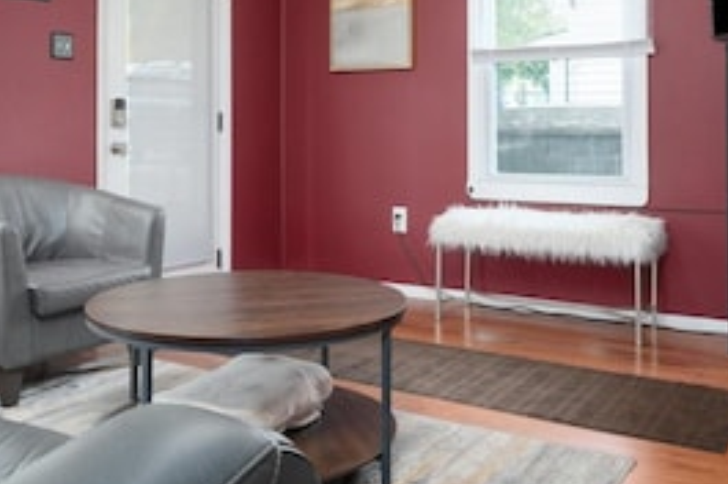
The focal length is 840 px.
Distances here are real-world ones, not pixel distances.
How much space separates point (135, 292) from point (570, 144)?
8.69 feet

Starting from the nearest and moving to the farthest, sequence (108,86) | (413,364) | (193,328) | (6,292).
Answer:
1. (193,328)
2. (6,292)
3. (413,364)
4. (108,86)

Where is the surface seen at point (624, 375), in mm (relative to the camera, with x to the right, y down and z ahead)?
(1043, 520, 3401)

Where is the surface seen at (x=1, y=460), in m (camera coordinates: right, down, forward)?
(-0.55, 0.32, 1.31)

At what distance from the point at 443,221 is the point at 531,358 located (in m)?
1.06

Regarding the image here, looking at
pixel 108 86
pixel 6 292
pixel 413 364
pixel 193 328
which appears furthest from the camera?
pixel 108 86

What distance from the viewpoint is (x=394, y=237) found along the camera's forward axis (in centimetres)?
506

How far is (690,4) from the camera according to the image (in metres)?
3.96

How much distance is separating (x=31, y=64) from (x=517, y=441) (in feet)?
8.85

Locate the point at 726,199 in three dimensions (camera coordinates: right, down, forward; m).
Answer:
(1.71, -0.21, 3.93)

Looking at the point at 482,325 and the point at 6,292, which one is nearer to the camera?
the point at 6,292

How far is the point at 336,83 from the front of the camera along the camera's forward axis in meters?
5.17

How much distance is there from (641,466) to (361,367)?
1299 millimetres

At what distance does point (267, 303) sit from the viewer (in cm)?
244

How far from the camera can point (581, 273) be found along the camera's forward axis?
4.40 m

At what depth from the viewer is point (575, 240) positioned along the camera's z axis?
3997mm

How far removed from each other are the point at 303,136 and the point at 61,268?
232 centimetres

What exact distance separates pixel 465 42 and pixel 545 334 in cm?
170

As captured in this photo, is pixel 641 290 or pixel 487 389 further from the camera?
pixel 641 290

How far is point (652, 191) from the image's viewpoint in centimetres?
417

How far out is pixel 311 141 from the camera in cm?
533

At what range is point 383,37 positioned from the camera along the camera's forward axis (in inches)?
194

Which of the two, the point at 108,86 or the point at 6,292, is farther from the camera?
the point at 108,86
